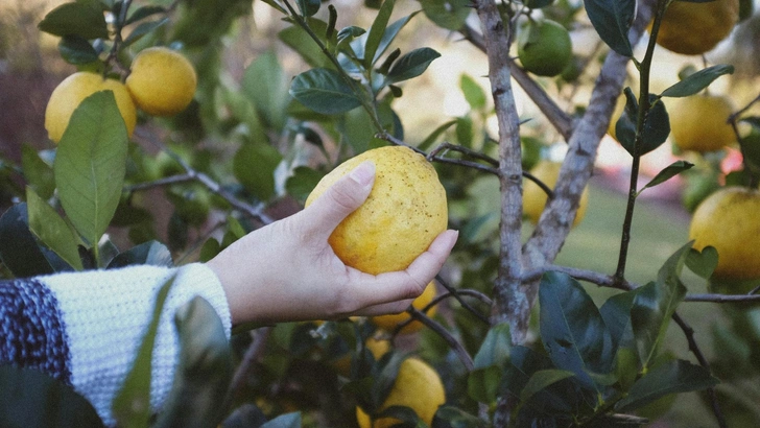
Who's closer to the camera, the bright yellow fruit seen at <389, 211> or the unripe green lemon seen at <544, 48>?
bright yellow fruit

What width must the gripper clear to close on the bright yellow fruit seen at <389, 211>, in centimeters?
8.4

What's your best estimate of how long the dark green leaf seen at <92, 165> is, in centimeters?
9.8

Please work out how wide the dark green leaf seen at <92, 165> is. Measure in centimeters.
4.6

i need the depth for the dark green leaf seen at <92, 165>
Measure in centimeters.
53.3

